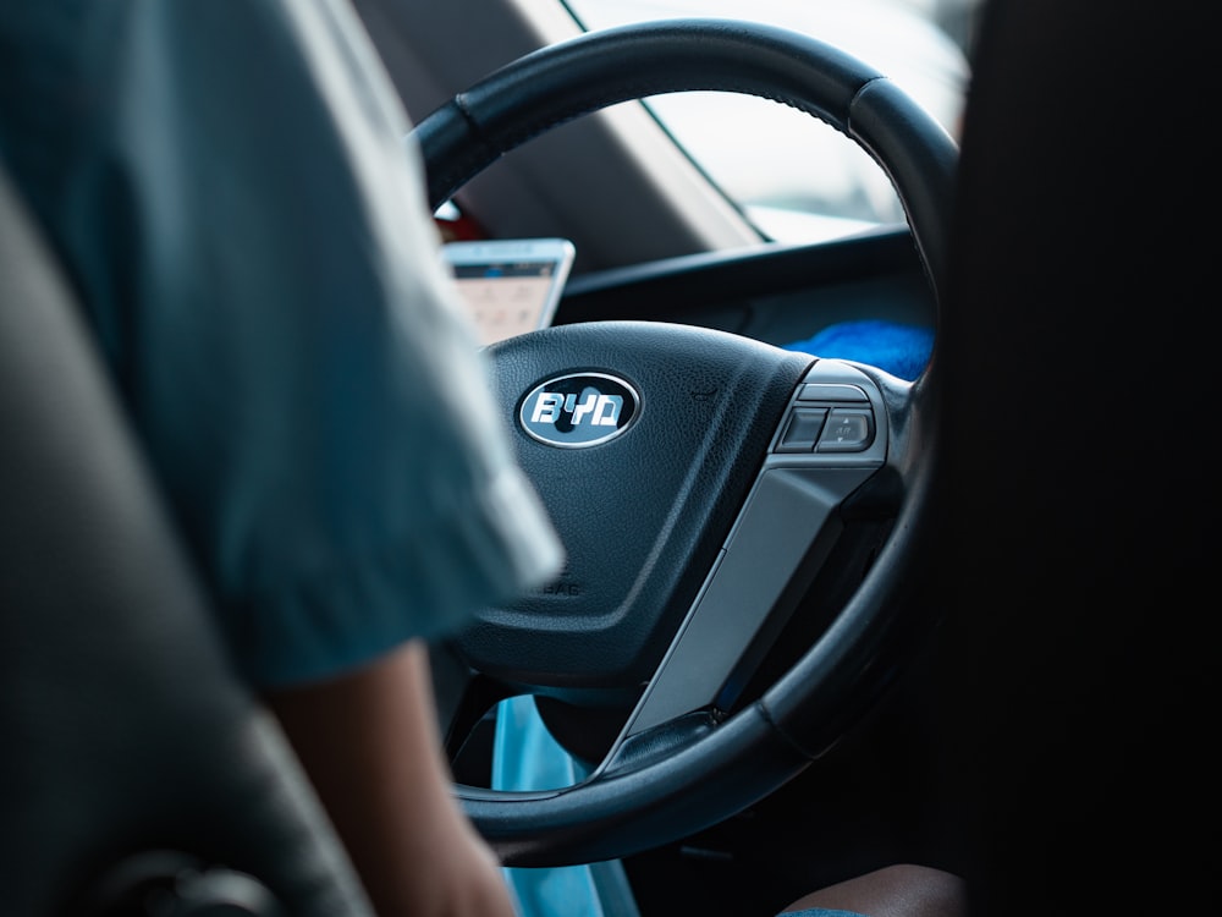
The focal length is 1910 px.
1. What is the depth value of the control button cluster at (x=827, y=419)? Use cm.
Approximately 86.0 cm.
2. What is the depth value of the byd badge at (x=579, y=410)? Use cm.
Approximately 91.8 cm.
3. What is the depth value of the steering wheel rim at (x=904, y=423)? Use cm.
Approximately 83.8 cm.
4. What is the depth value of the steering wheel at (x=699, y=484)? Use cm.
Approximately 87.4 cm.
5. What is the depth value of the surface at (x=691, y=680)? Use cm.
Approximately 84.1 cm.
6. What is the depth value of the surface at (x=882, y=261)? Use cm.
Approximately 131.9 cm.
